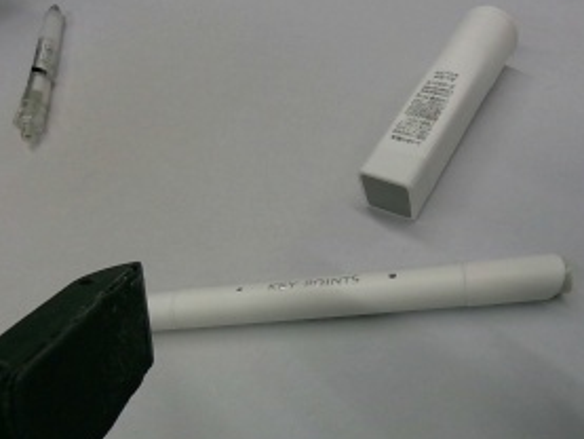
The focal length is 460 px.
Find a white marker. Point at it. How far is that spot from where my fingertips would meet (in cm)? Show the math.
Where the fingertips would meet: at (364, 271), depth ≈ 11.2 cm
White marker: at (528, 279), depth ≈ 12.6 cm
Forward = object depth - fingertip depth = 12.6 - 11.2 = 1.4 cm
Right of the fingertips ≈ 4.6 cm
Down from the fingertips ≈ 0.3 cm
Straight-line distance = √(forward² + right² + down²) = √(1.4² + 4.6² + 0.3²) = 4.8 cm
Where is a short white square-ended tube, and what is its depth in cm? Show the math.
Pixel: (407, 161)
Edge pixels: (414, 95), (467, 125)
Span in the image = √((467 - 414)² + (125 - 95)²) = 61 px
Real span ≈ 2.1 cm
Depth = focal length × real span / span in the image = 460 × 2.1 / 61 = 15.8 cm
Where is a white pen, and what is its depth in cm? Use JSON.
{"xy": [32, 112], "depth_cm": 24.5}
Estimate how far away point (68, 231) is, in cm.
19.4
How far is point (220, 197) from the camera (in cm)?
18.5
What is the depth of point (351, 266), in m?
0.152
